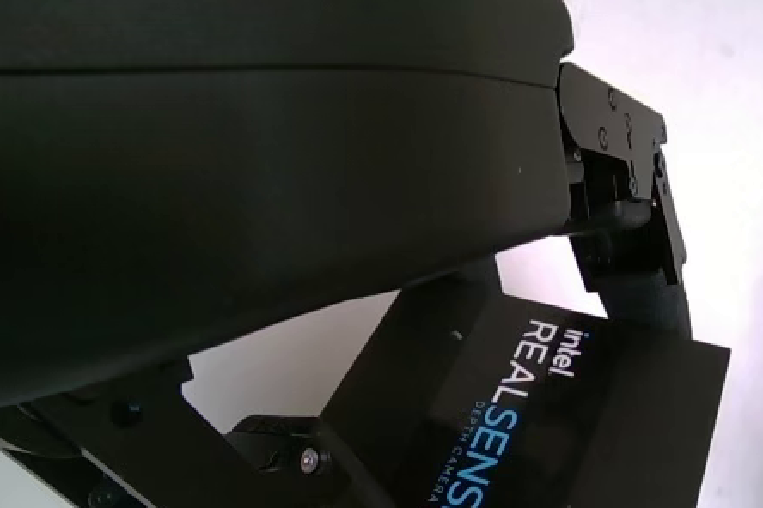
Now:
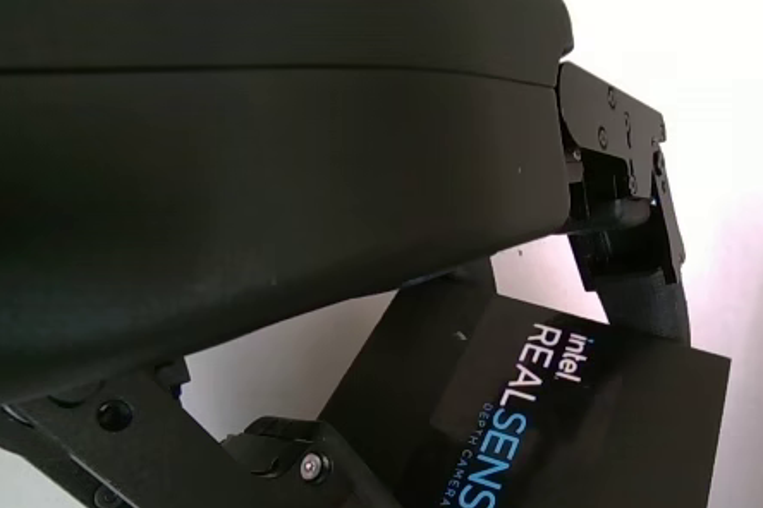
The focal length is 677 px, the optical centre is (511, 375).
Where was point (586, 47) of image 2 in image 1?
hidden
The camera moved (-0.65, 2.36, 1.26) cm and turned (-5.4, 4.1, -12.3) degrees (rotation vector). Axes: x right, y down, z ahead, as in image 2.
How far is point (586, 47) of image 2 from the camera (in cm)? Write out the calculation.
Same point in image 1: hidden, so can't triangulate
Depth by eye ≈ 33.2 cm
